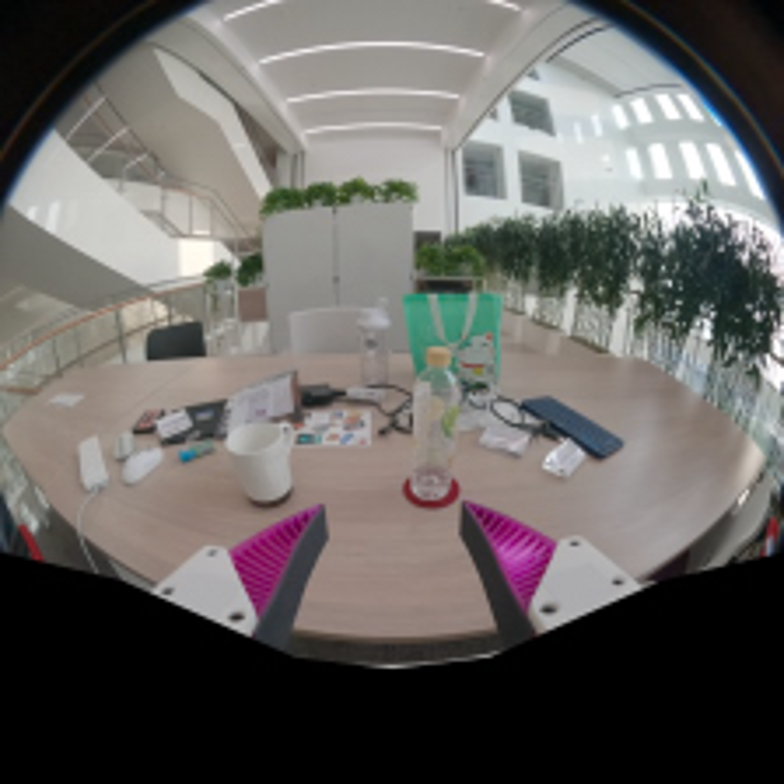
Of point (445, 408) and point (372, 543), point (372, 543) is lower.
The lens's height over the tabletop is 33.0 centimeters.
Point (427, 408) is 15.5 centimeters above the tabletop.
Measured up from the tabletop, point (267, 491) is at 3.5 centimeters.
